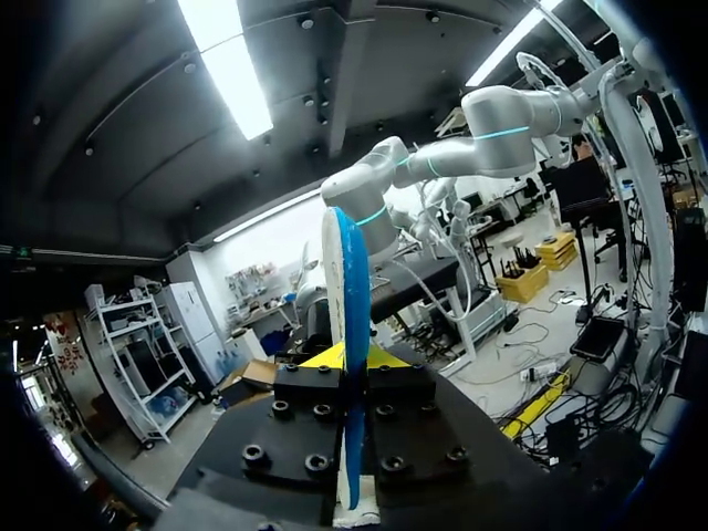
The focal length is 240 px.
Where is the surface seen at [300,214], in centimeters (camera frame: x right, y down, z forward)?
(-117.9, -96.1, 478.1)

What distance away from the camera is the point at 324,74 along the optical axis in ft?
7.58

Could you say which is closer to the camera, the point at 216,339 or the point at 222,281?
the point at 216,339

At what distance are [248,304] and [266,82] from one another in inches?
165.49

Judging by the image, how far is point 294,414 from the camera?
64 mm

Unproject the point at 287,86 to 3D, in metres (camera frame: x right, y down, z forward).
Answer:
(-0.914, -2.283, 2.373)

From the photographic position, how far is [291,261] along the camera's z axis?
4.78 meters

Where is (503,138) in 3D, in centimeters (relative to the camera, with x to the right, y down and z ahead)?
(26.3, -21.5, 31.5)

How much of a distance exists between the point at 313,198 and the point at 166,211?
3188 mm

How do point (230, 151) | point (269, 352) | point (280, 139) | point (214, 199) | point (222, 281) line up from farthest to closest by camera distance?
1. point (222, 281)
2. point (214, 199)
3. point (269, 352)
4. point (280, 139)
5. point (230, 151)

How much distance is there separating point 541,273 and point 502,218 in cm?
361.6

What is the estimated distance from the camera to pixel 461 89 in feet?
10.93

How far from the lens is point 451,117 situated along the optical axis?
147.68 inches

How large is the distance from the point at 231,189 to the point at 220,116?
2.19m

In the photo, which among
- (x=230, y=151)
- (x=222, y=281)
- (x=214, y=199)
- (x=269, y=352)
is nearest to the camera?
(x=230, y=151)

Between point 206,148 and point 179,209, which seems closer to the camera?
point 206,148

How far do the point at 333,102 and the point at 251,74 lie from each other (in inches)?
71.26

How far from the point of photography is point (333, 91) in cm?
248.6

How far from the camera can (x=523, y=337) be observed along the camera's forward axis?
1296 millimetres

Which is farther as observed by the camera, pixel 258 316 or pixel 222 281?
pixel 222 281

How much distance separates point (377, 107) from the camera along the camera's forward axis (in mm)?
3790

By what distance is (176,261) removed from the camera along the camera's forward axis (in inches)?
153.92

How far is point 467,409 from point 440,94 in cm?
532.1
